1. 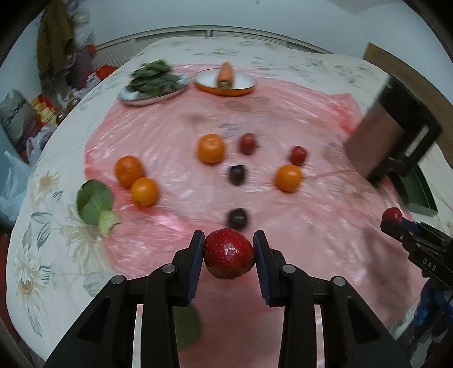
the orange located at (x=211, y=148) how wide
42 millimeters
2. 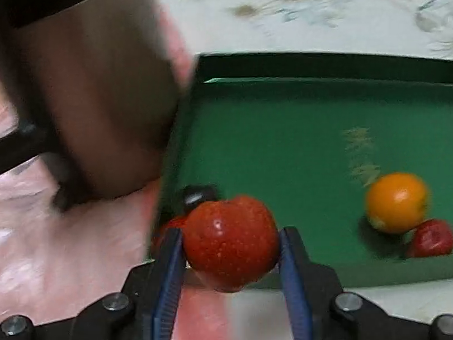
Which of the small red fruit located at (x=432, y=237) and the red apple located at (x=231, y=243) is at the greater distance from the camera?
The small red fruit
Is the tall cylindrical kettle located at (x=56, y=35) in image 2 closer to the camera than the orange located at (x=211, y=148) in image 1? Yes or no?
Yes
